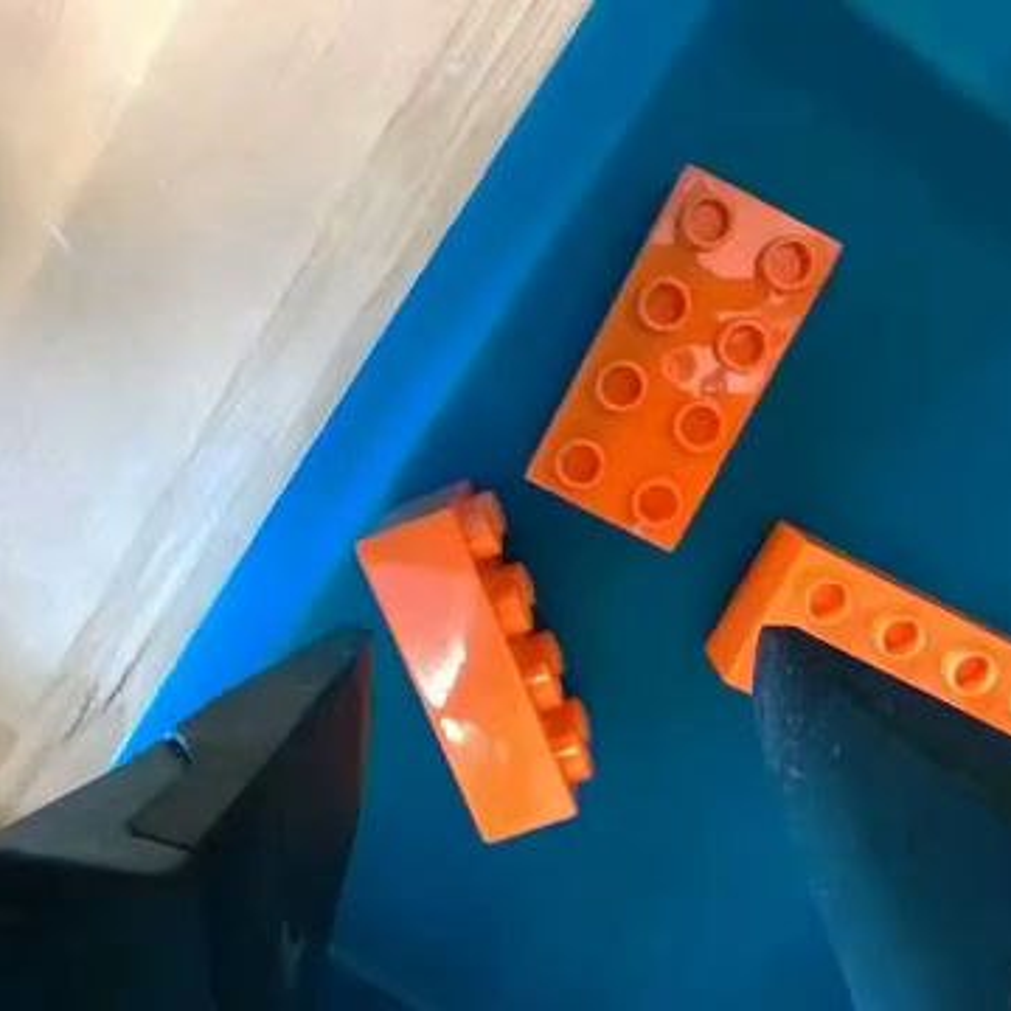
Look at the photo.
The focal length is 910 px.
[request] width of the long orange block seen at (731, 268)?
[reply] I'd put it at 0.032 m.
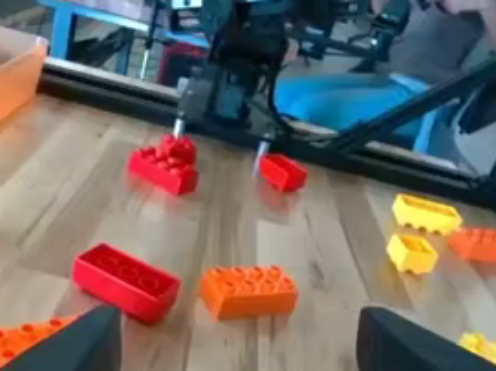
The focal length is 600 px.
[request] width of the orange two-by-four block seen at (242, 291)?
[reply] I'd put it at 0.034 m.
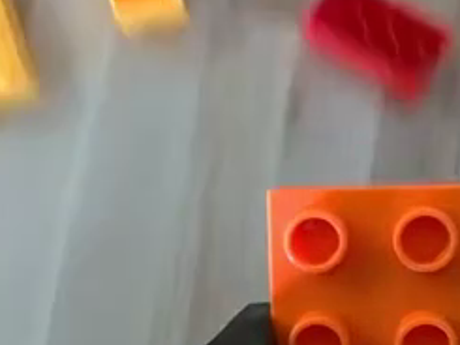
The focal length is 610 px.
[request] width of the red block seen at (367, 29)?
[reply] I'd put it at 0.034 m.
